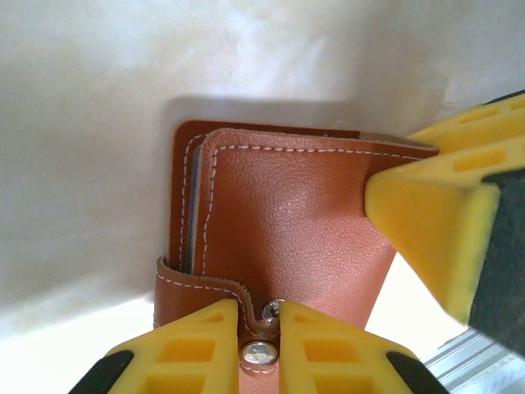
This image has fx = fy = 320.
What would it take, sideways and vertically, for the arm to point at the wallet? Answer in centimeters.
Right: 0 cm; up: 3 cm
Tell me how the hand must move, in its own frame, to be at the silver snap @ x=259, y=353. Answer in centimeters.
Left: 0 cm; down: 0 cm; back: 1 cm
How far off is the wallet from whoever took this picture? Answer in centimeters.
~8 cm
